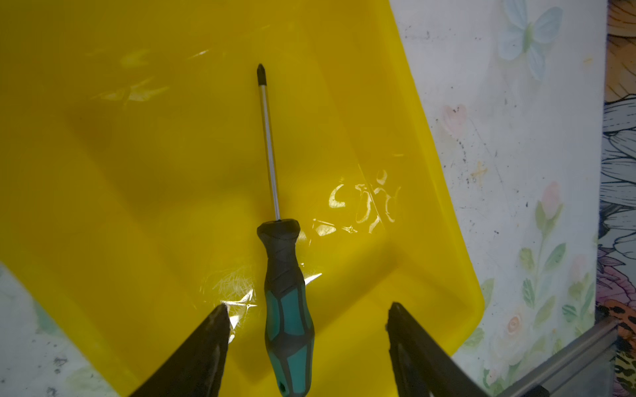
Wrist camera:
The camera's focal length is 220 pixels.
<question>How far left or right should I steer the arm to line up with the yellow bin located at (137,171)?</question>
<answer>left by 10 centimetres</answer>
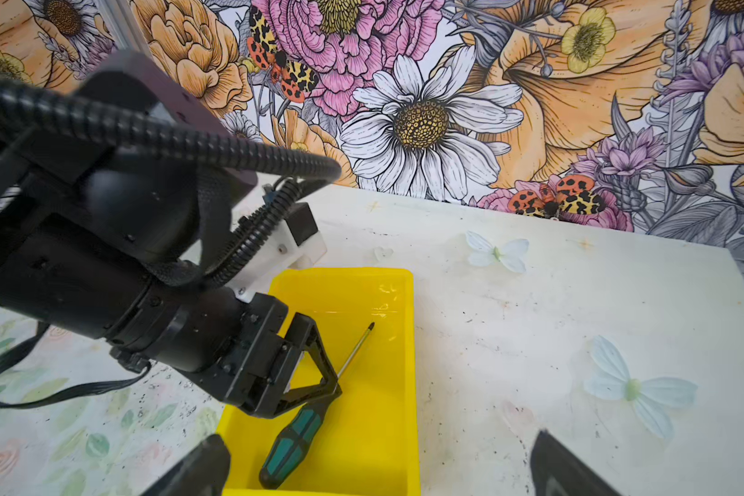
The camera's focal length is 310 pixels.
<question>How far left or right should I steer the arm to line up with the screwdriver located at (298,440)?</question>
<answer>left by 7 centimetres</answer>
